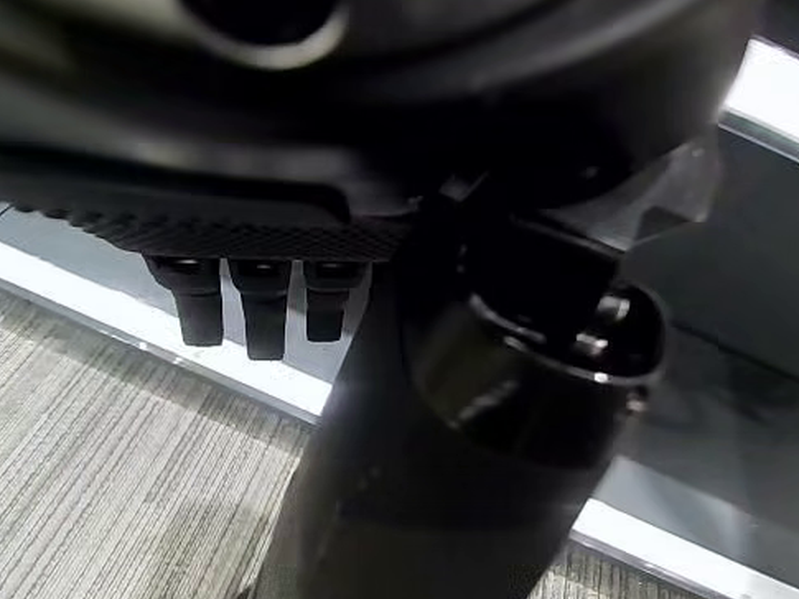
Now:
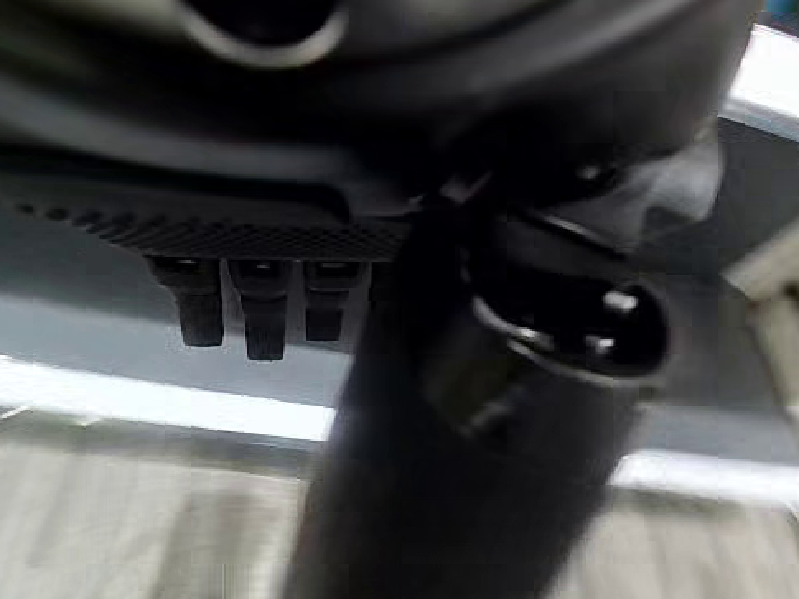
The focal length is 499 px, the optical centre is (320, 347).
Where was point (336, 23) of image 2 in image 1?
on the gripper
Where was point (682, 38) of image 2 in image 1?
on the gripper
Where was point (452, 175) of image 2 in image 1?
on the gripper
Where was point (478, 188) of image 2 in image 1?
on the gripper
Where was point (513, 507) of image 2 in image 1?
on the gripper
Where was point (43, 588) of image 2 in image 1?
[136, 528]
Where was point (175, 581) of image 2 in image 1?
[249, 562]
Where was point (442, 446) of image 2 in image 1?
on the gripper
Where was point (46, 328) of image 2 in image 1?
hidden
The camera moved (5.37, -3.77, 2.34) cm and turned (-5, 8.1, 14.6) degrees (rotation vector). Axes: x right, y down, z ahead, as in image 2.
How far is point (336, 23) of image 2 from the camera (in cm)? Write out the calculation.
Same point in image 1: it moves with the camera, so can't triangulate
Depth ≈ 4.5 cm
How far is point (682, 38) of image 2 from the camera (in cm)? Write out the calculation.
Same point in image 1: it moves with the camera, so can't triangulate
Depth ≈ 4.8 cm
